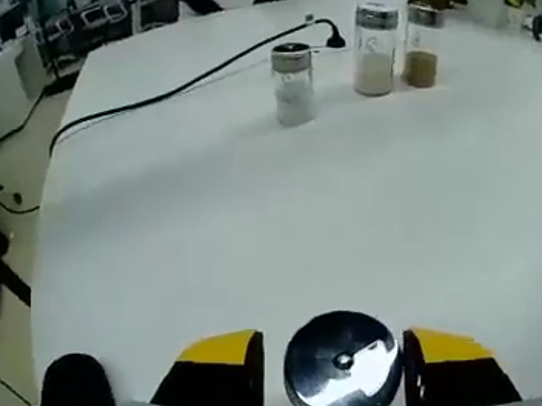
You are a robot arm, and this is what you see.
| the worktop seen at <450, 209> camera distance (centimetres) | 25 |
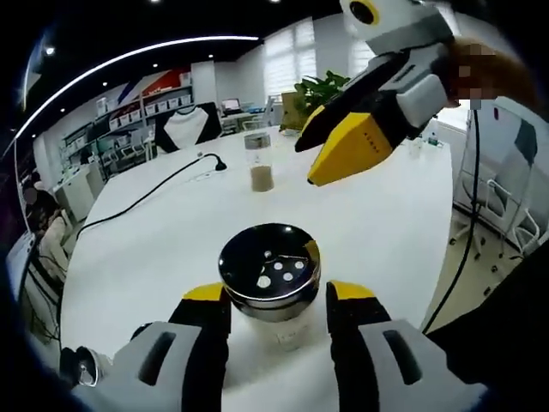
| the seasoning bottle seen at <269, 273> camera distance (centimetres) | 8 |
